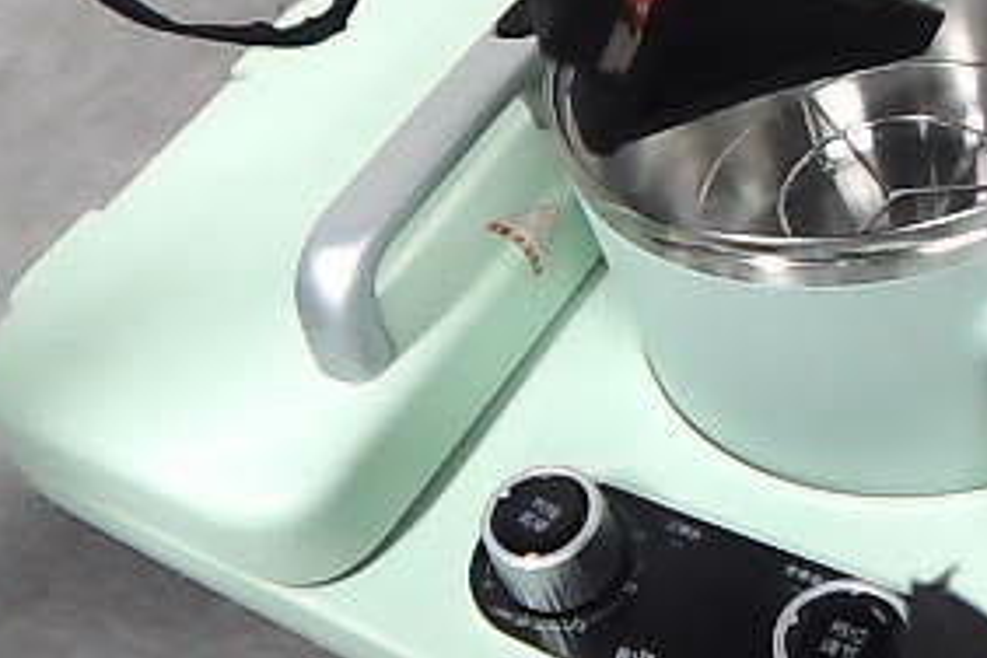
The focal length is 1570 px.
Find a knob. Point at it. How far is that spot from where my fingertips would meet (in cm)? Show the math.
Where the fingertips would meet: pixel (454, 642), depth ≈ 12.3 cm
Knob: pixel (547, 530), depth ≈ 40.1 cm
Forward = object depth − fingertip depth = 40.1 − 12.3 = 27.8 cm
Right of the fingertips ≈ 2.6 cm
Down from the fingertips ≈ 3.8 cm
Total distance = √(forward² + right² + down²) = √(27.8² + 2.6² + 3.8²) = 28.2 cm
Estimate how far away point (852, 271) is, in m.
0.340
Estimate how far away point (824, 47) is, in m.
0.355
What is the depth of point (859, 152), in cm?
42.2
